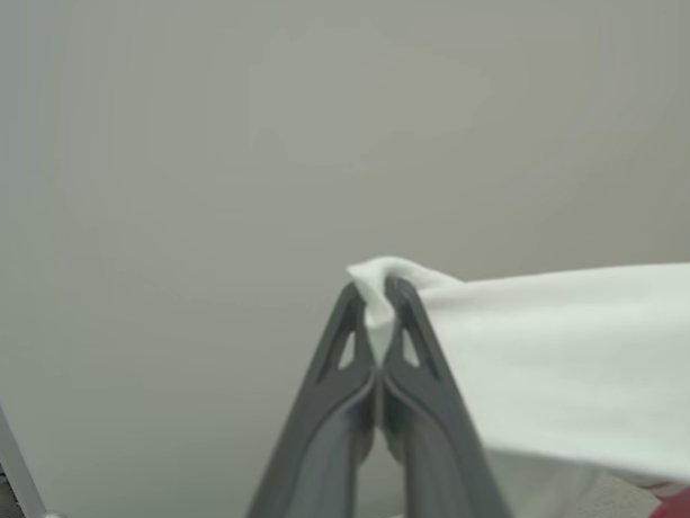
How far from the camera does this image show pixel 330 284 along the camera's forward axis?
0.63 meters

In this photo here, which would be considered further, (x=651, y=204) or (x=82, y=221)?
(x=651, y=204)

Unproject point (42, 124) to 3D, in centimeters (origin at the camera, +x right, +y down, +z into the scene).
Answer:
(-29.0, -12.9, 52.8)

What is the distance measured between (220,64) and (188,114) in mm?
57

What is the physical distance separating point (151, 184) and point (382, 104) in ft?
0.81

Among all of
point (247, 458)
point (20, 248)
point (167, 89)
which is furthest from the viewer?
point (247, 458)

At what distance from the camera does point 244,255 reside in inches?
23.85

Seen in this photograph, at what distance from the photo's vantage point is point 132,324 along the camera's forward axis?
2.053 feet

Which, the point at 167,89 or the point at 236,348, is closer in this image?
the point at 167,89

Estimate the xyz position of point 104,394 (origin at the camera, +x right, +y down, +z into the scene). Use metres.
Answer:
(-0.288, 0.162, 0.659)

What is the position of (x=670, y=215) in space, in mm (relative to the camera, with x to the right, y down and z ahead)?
(392, -53, 649)

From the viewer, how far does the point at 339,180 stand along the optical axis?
58.5 centimetres

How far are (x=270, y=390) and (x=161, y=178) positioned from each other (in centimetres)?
28.7

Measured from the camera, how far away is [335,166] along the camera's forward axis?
1.898 ft

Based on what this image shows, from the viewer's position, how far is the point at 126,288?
607mm

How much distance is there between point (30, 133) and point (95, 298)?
18.4cm

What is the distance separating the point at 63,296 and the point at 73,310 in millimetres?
19

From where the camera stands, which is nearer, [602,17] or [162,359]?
[602,17]

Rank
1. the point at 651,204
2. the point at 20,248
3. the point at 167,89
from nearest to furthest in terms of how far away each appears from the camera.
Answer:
the point at 167,89 < the point at 20,248 < the point at 651,204

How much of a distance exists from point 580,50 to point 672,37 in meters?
0.10

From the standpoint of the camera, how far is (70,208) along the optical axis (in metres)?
0.56

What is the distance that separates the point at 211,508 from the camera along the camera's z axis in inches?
29.39

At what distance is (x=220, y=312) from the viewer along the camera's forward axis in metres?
0.63
